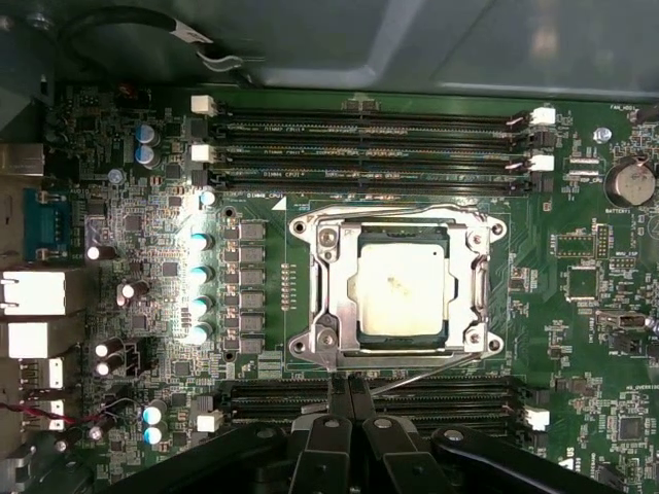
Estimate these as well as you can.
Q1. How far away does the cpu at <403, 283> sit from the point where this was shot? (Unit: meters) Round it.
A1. 0.19

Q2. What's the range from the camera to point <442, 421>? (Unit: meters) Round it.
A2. 0.20

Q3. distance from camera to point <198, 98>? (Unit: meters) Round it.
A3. 0.17

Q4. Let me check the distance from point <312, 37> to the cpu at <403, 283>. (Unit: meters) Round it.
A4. 0.11

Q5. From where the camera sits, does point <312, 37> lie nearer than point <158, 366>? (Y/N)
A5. Y

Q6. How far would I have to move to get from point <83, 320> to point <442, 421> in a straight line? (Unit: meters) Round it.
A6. 0.17

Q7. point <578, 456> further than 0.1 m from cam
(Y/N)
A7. Y

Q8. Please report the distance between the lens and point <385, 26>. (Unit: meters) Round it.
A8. 0.14

